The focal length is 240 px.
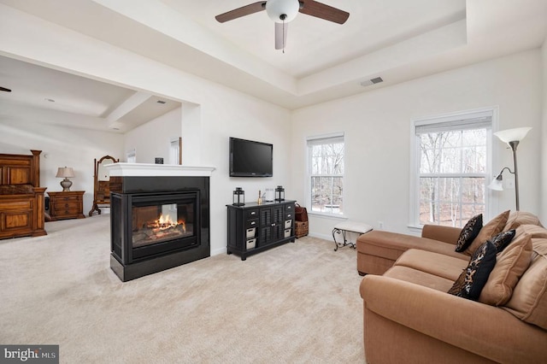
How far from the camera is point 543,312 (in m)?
1.01

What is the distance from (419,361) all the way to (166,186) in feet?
10.2

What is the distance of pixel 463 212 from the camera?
3.30 m

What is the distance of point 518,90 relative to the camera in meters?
2.84

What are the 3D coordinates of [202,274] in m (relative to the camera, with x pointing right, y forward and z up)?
(-0.91, 3.00, -1.18)

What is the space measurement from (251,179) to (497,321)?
365 centimetres

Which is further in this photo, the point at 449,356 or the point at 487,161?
the point at 487,161

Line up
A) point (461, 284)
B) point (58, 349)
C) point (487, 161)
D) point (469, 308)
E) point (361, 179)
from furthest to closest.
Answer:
point (361, 179), point (487, 161), point (58, 349), point (461, 284), point (469, 308)

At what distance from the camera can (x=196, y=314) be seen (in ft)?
7.02

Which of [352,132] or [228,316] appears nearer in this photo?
[228,316]

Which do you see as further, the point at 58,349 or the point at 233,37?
the point at 233,37

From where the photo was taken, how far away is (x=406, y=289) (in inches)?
54.1

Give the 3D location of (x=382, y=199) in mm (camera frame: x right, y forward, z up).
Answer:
(1821, 3936, -293)

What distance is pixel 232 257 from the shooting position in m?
3.65

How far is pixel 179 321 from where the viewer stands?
2035 millimetres

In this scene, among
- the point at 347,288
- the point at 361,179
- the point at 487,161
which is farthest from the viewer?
the point at 361,179

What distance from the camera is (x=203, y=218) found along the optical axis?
3.60 metres

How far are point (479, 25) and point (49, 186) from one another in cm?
943

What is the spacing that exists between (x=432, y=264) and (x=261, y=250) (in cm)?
239

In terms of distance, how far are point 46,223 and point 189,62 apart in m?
5.99

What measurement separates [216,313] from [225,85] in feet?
10.9

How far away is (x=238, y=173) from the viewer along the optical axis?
404 centimetres

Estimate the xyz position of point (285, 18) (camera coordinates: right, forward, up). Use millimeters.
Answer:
(96, 1969, 1368)
